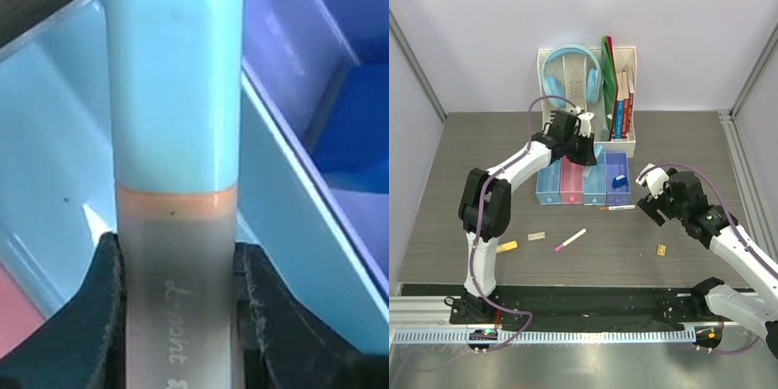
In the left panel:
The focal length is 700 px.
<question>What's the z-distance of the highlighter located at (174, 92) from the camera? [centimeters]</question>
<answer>roughly 12.2 cm</answer>
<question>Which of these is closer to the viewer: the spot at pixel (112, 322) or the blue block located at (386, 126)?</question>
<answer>the spot at pixel (112, 322)</answer>
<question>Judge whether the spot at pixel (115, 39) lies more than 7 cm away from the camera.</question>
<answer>yes</answer>
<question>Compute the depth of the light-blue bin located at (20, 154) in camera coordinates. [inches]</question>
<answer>roughly 9.0 in</answer>
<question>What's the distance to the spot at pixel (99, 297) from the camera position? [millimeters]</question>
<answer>roughly 109 mm</answer>
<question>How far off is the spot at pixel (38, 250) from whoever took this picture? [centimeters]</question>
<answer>roughly 23.4 cm</answer>
